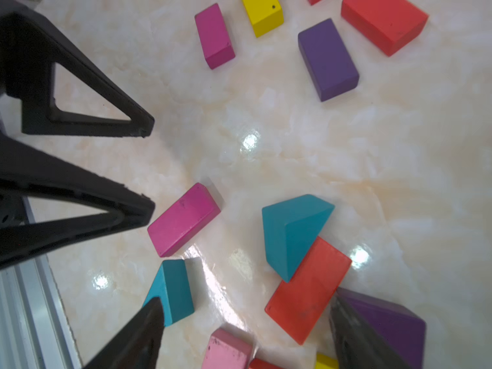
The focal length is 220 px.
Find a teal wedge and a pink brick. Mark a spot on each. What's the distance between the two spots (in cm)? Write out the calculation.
Teal wedge: at (173, 291), depth ≈ 15.5 cm
Pink brick: at (226, 362), depth ≈ 14.1 cm
Offset in the image plane ≈ 5.3 cm
Depth offset = 15.5 − 14.1 = 1.4 cm
Distance = √(offset in the image plane² + depth offset²) = √(5.3² + 1.4²) = 5.5 cm
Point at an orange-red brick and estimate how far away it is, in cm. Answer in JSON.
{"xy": [309, 291], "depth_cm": 13.9}
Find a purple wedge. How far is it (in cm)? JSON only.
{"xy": [390, 321], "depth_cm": 11.2}
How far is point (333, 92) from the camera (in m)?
0.174
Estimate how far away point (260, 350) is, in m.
0.153
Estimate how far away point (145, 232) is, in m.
0.202
